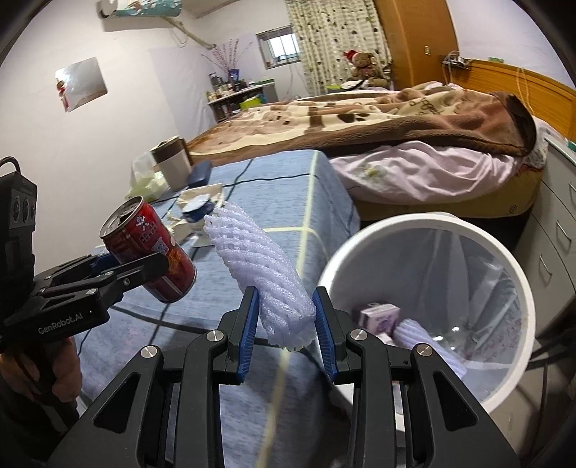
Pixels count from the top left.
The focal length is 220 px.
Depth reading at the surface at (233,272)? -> 13.2 centimetres
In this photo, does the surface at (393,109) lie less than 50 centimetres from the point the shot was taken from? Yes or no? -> no
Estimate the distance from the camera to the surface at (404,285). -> 27.0 centimetres
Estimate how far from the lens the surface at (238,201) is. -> 39.1 centimetres
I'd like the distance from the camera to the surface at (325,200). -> 38.4 centimetres
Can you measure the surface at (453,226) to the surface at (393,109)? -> 86.9 centimetres
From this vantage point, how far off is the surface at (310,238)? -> 27.9 centimetres
